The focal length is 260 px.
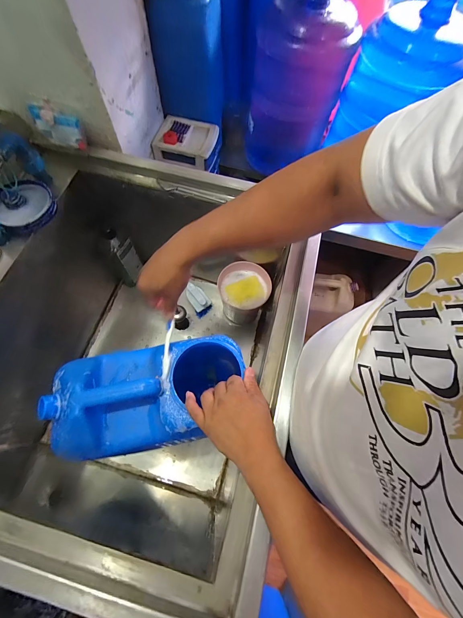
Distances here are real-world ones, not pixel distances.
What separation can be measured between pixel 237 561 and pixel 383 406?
304 mm

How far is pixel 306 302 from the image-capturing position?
47.4 cm

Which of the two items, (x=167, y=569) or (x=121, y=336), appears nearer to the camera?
(x=167, y=569)

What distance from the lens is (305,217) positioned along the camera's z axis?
0.302 meters

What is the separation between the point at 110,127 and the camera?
0.557 metres

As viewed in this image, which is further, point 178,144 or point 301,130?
point 301,130

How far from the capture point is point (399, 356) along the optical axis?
23.1cm

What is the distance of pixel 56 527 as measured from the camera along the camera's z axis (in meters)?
0.357

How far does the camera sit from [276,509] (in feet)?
0.955

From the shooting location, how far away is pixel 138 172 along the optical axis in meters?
0.584

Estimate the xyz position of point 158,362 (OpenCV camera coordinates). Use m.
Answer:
(-0.129, 0.095, 0.467)

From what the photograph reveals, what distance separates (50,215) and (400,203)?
23.63 inches

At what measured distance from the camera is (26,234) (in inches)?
20.75

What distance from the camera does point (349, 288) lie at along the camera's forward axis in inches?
39.21

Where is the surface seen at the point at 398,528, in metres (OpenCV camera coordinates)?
(0.131, 0.172, 0.207)

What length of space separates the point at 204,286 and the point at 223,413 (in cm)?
60.1

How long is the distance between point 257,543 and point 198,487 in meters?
0.362

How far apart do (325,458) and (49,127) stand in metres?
0.763

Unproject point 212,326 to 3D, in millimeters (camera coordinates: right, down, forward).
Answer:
(-61, 58, 860)

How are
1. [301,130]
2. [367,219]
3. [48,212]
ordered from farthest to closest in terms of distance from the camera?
1. [301,130]
2. [48,212]
3. [367,219]

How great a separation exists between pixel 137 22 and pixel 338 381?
781 mm

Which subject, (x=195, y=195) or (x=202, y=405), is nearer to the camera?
(x=202, y=405)

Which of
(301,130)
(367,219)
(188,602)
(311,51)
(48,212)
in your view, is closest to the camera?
(367,219)
